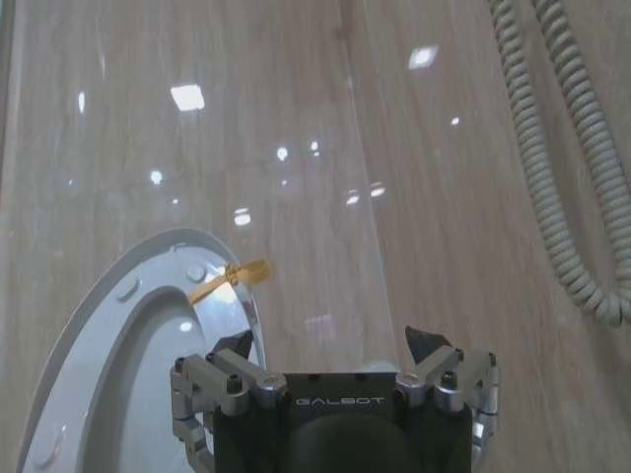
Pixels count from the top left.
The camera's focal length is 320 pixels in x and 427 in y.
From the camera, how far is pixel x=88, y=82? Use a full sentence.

The camera is separated from pixel x=88, y=82 by 93.2 cm.

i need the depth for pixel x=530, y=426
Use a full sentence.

Measured from the camera, pixel x=530, y=426 is 33.8 cm away.

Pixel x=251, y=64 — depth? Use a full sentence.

The picture puts pixel x=251, y=64 at a depth of 96.4 cm.

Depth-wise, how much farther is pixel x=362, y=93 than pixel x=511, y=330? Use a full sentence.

Pixel x=362, y=93 sits deeper in the scene than pixel x=511, y=330, by 49.5 cm.

